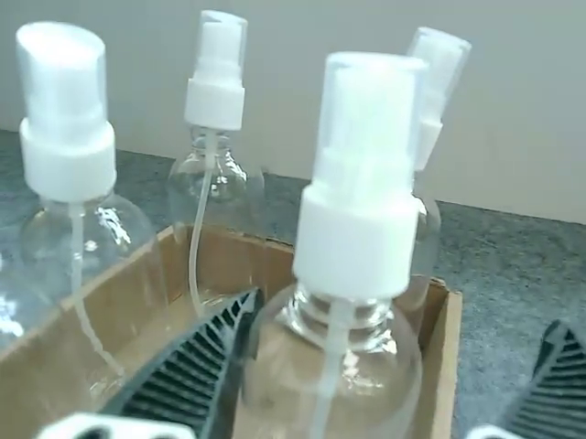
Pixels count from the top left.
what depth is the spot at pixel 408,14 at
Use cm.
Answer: approx. 30.8 centimetres
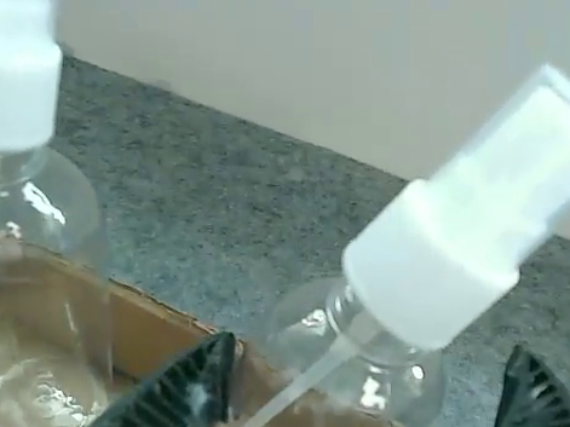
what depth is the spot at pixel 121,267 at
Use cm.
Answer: approx. 22.3 centimetres
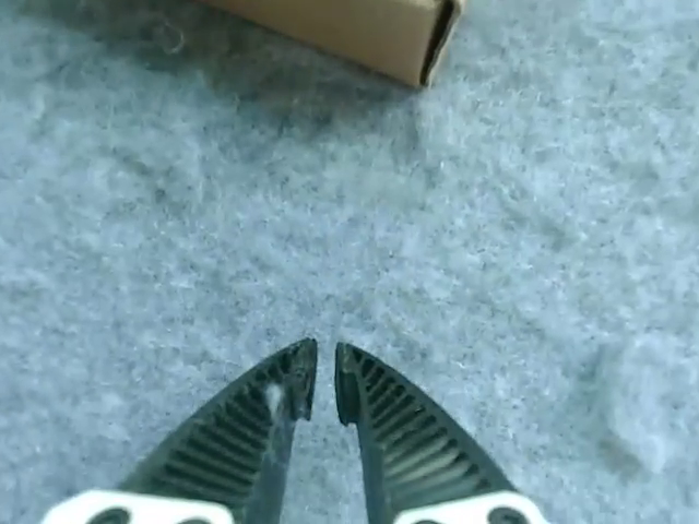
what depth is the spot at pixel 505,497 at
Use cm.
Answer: approx. 7.7 centimetres
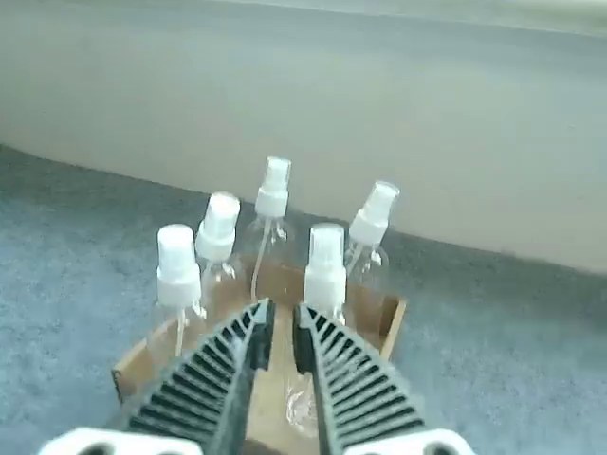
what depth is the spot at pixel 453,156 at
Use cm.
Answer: approx. 45.4 centimetres
